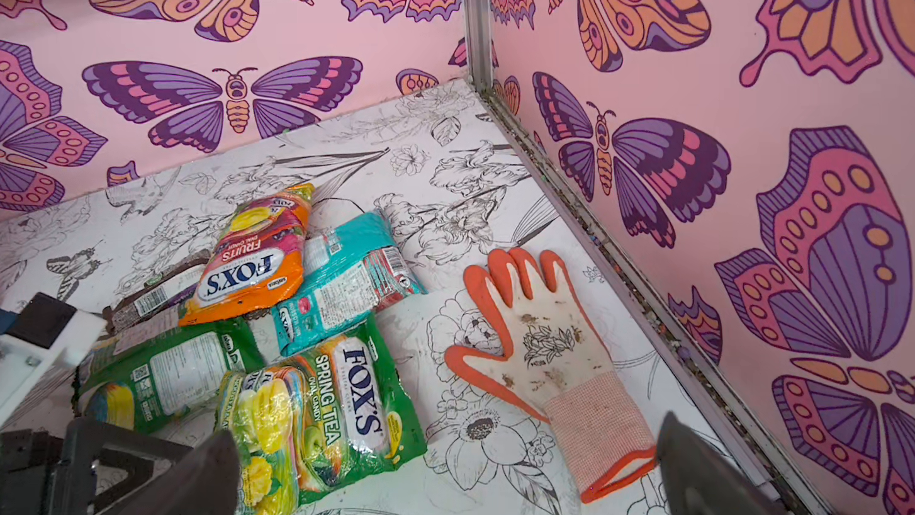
Should someone push the teal packet at pixel column 359, row 276 rightward, as the camera sees it, to bring it within the gripper's reach? yes
Camera's-eye view: which sideways move, left or right, would carry the gripper clear of the teal packet at pixel column 359, row 276? right
